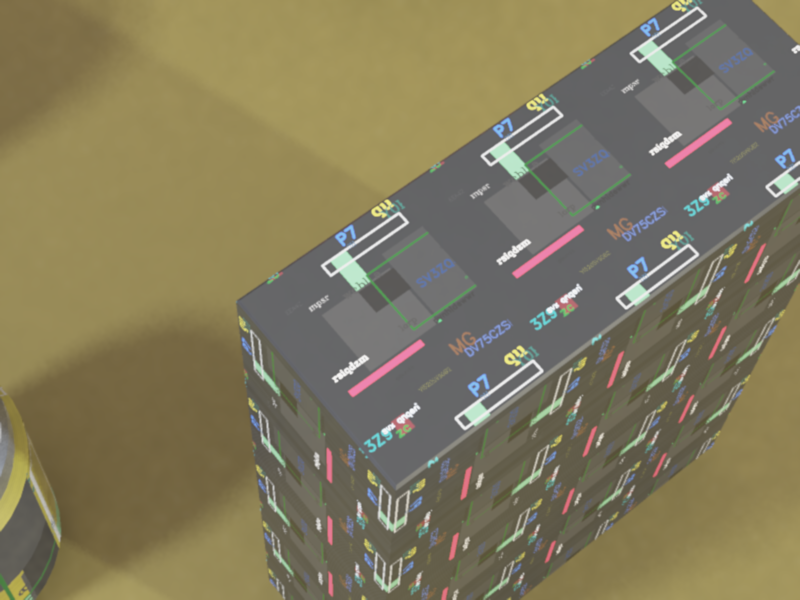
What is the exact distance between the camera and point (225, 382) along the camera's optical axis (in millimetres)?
654

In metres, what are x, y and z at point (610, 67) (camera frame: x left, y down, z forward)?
(-0.055, -0.061, 0.449)

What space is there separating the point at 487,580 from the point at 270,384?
146mm

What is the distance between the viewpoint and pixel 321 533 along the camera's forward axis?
49.4 centimetres

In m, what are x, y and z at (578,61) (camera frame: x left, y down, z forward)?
(-0.075, -0.101, 0.725)

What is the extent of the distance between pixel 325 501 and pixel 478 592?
4.34 inches

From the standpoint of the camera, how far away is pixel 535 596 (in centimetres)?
62.1

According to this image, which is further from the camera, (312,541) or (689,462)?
(689,462)

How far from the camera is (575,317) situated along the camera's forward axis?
416 mm

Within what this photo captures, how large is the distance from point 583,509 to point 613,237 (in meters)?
0.167

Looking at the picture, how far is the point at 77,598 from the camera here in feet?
2.018

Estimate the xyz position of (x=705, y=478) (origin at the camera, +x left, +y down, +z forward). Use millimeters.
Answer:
(-114, 67, 643)

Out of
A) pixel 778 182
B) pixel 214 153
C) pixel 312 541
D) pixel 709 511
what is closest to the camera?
pixel 778 182

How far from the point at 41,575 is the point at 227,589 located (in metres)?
0.066

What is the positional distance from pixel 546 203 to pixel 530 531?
0.476 ft

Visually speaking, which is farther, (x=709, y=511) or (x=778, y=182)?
(x=709, y=511)

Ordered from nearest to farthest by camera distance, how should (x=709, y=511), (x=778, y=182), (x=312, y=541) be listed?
(x=778, y=182), (x=312, y=541), (x=709, y=511)

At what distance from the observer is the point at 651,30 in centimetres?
45.4

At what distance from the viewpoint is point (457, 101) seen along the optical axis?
0.714 meters

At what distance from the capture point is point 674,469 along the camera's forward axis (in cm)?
63.1

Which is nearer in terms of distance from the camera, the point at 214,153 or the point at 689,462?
the point at 689,462

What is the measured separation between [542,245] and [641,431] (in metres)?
0.130

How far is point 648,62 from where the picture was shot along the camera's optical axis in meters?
0.450
